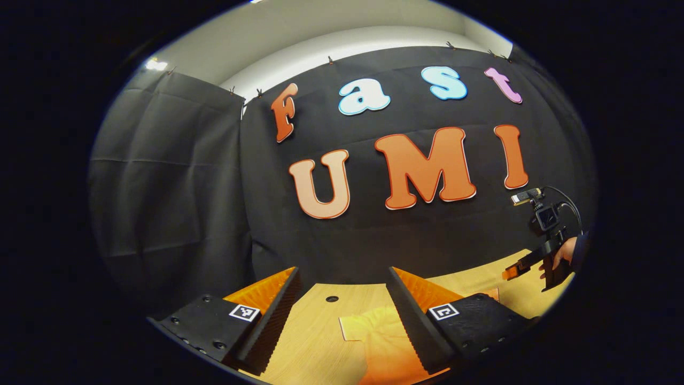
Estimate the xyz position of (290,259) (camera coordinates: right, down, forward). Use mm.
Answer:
(-262, 376, 810)

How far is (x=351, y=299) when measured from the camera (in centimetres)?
59.7

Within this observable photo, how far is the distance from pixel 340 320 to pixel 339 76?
125.1 centimetres

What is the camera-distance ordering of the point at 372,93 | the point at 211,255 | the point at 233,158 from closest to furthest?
1. the point at 211,255
2. the point at 372,93
3. the point at 233,158

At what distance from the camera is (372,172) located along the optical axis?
0.693 m

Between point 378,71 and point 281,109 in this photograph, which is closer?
point 378,71

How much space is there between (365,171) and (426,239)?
0.416 metres

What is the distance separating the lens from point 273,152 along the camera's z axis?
831 mm

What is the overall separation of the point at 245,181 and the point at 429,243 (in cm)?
97.2

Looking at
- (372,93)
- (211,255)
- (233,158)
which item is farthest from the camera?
(233,158)

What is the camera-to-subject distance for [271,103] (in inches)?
32.37

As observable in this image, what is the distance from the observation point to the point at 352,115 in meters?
0.696

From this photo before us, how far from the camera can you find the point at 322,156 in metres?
0.753

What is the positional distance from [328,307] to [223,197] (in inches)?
29.07

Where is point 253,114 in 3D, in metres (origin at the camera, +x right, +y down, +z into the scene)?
(-0.546, -0.576, 0.851)

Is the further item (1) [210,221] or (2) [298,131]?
(2) [298,131]

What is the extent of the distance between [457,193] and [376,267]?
512 mm

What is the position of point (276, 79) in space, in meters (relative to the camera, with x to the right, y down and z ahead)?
(-0.431, -0.879, 0.825)

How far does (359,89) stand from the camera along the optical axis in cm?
67.4

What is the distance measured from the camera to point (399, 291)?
4.16 inches

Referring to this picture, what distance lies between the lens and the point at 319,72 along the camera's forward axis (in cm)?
72.8

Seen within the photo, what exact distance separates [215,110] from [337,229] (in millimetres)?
1033
